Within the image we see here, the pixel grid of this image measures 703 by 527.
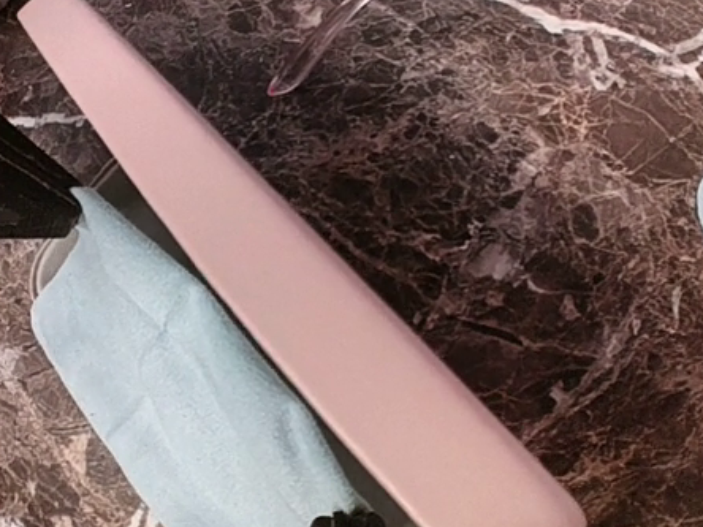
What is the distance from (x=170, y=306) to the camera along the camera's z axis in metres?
0.14

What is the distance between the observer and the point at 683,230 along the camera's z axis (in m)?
0.13

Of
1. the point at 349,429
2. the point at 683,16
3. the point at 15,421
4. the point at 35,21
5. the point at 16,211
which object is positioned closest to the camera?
the point at 349,429

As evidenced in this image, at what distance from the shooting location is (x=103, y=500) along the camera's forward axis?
159 millimetres

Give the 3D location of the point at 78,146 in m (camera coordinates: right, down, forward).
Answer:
(-0.111, -0.048, 0.199)

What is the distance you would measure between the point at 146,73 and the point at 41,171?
6.3 centimetres

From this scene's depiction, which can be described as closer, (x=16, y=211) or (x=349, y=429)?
(x=349, y=429)

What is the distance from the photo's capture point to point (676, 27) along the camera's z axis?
0.15 m

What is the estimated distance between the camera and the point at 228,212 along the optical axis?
7.3cm

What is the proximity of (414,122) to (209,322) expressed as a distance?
0.09 metres

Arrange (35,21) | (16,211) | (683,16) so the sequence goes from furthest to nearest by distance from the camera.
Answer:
(683,16) > (16,211) > (35,21)

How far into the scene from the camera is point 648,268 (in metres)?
0.13

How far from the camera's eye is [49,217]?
0.13m

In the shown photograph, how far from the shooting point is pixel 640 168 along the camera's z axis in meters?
0.14

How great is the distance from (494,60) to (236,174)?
0.384 ft

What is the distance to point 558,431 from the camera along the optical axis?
13.0cm

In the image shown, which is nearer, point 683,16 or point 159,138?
point 159,138

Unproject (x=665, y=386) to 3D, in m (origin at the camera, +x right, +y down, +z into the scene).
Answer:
(0.083, 0.033, 0.125)

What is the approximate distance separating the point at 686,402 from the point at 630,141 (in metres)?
0.08

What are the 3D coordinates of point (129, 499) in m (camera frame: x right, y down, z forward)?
(-0.073, 0.077, 0.156)

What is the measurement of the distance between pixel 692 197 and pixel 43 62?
0.27m

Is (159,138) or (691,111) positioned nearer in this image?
(159,138)
